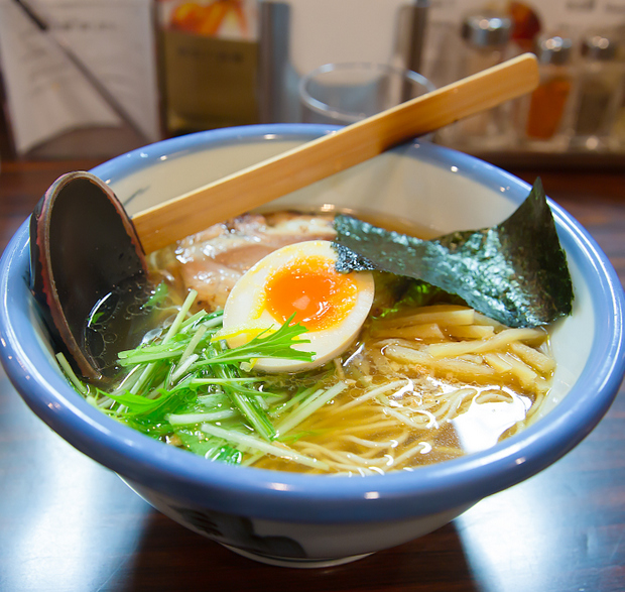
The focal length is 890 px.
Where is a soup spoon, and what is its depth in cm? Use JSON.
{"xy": [119, 243], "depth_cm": 30.5}
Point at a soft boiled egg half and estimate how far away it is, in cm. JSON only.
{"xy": [300, 297], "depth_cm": 30.9}
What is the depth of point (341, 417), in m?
0.289
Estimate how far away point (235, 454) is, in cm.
26.6
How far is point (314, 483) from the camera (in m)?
0.228
